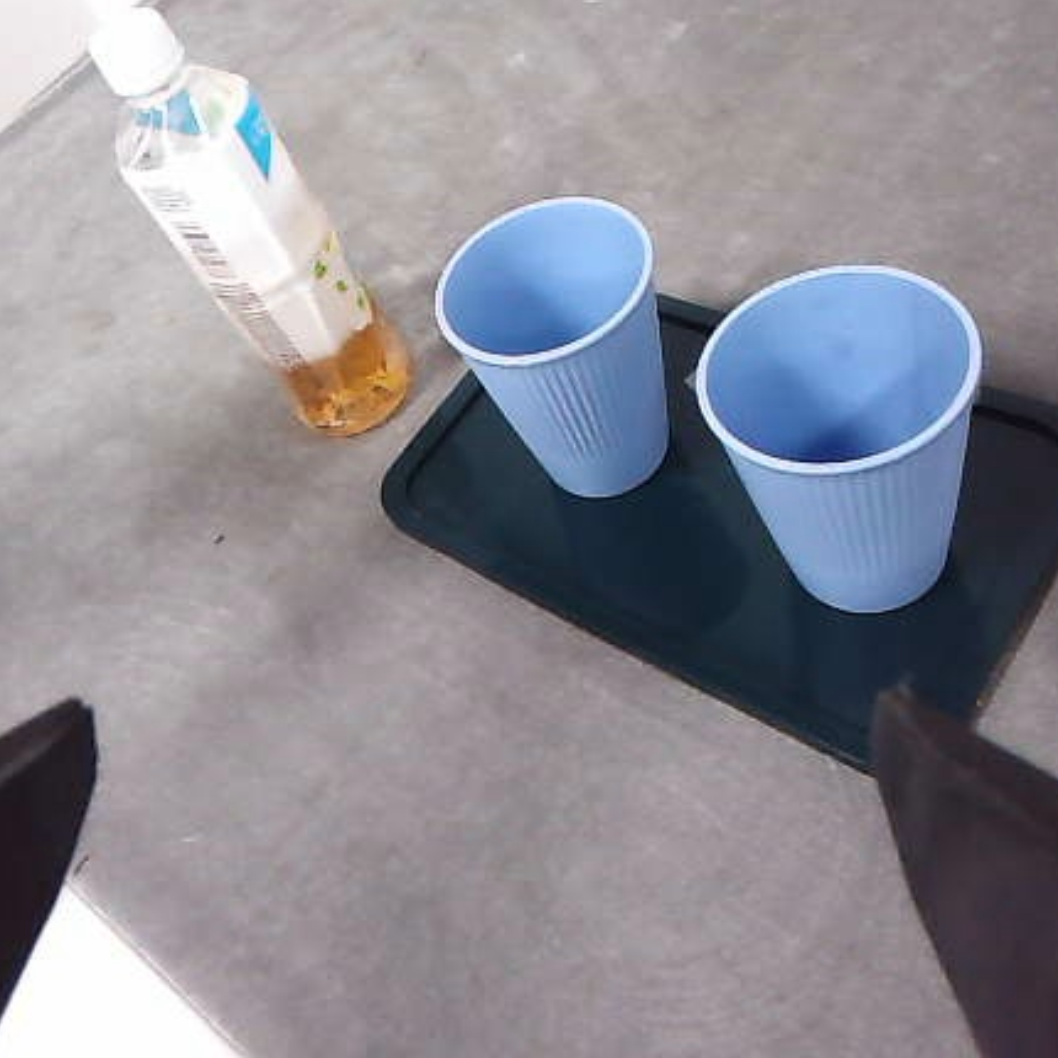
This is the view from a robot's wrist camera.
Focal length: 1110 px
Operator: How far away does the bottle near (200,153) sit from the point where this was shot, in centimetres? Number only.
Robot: 42.7
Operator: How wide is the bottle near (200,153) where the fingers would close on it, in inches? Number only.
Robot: 2.3
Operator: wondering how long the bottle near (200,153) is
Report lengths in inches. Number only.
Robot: 8.2
